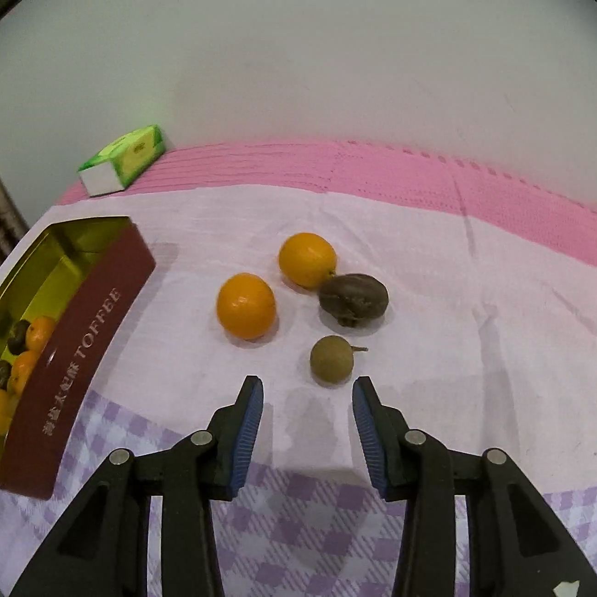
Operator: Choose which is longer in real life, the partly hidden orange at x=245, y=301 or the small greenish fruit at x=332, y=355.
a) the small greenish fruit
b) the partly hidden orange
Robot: b
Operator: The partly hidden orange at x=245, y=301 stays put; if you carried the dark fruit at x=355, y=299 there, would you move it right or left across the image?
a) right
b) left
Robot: b
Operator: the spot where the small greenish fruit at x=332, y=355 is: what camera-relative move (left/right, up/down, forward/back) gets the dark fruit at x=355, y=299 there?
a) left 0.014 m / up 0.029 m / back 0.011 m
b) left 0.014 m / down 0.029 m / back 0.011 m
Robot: b
